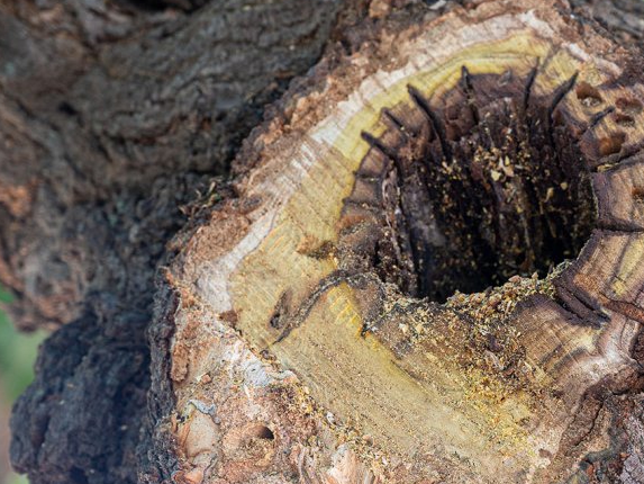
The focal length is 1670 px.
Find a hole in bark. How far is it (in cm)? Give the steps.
Position in the image: (479, 188)
Edges: (379, 275), (595, 89)
Apparent size = √((595 - 379)² + (275 - 89)²) = 285 px
Real size ≈ 7.2 cm
Distance = focal length · real size / apparent size = 1670 · 7.2 / 285 = 42.2 cm
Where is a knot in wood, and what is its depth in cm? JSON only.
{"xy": [429, 288], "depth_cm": 42.8}
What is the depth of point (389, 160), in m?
0.42
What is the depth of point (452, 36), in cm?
42.5
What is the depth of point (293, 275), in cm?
40.2
